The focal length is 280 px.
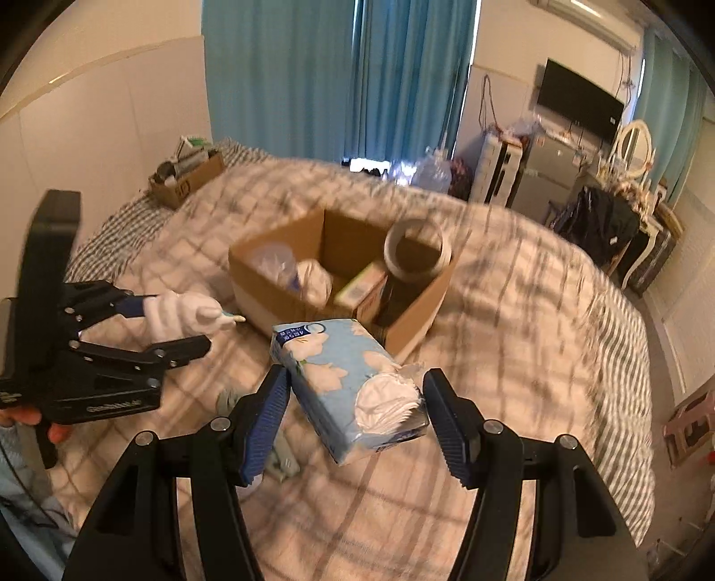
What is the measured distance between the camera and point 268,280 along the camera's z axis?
0.868ft

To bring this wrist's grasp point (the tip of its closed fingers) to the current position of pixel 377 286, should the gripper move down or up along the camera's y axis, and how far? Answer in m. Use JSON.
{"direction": "up", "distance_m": 0.052}

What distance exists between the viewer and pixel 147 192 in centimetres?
64.2

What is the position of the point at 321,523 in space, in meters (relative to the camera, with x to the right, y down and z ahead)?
(-0.026, 0.159, 0.147)

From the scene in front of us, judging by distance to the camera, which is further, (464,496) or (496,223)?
(496,223)

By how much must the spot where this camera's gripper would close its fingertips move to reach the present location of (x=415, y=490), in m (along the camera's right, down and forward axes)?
(0.041, 0.101, 0.033)

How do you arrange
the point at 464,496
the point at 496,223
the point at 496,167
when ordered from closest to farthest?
the point at 464,496
the point at 496,223
the point at 496,167

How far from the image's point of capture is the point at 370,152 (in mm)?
2283

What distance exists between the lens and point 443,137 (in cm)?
196.1

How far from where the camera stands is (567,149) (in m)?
1.269

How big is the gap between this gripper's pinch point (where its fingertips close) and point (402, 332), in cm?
12.1

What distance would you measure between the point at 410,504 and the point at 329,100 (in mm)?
2187

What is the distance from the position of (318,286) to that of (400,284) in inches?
4.56

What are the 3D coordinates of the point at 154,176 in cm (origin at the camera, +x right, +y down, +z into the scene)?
(-59.9, -36.5, 58.8)

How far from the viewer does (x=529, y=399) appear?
0.228 m

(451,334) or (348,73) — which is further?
(348,73)

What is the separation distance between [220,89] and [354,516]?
4.394 ft

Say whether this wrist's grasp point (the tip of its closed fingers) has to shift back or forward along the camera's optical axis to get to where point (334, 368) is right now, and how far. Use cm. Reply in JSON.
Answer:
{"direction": "back", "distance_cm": 2.1}

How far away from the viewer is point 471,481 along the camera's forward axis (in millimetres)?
58

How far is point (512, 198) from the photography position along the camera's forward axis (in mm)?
1690

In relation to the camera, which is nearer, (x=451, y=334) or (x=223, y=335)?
(x=223, y=335)

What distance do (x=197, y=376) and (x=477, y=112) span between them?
2.395 metres

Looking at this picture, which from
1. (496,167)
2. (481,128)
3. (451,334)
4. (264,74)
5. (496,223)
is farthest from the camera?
(481,128)

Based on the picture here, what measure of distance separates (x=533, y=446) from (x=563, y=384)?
25.6 centimetres

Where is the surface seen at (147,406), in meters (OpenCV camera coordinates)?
(-0.121, 0.061, 0.115)

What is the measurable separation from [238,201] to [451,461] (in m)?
0.532

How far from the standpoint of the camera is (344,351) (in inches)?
4.62
